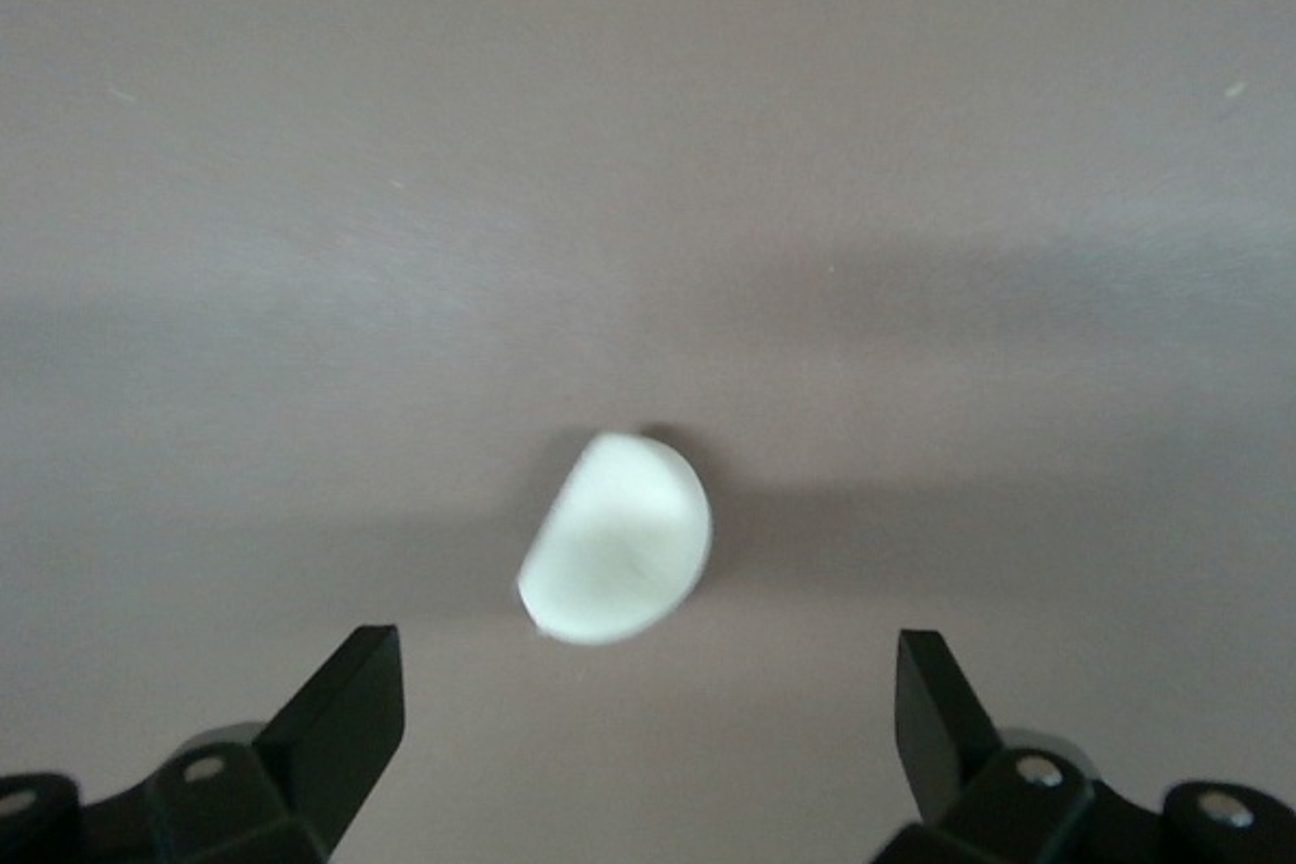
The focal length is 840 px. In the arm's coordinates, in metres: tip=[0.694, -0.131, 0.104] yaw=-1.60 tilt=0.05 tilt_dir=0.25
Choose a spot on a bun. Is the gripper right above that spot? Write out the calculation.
Bun: pixel (617, 537)
Spot straight below the gripper: (672, 553)
Offset right in the image ≈ -0.017 m
Offset up in the image ≈ 0.006 m
Image right, in the arm's axes = (cos(yaw), sin(yaw)) = (cos(-1.60), sin(-1.60)) = (-0.029, -1.000)
Image up, in the arm's axes = (-sin(yaw), cos(yaw)) = (1.000, -0.029)
Move = offset right * image right + offset up * image up = -0.017 * (-0.029, -1.000) + 0.006 * (1.000, -0.029) = (0.006, 0.017) m
Target = tip + move = (0.694, -0.131) + (0.006, 0.017) = (0.700, -0.114) m
Distance to move = sqrt(0.006^2 + 0.017^2) = 0.018 m
Lined up (within 0.02 m)? 0.018 < 0.02, so yes
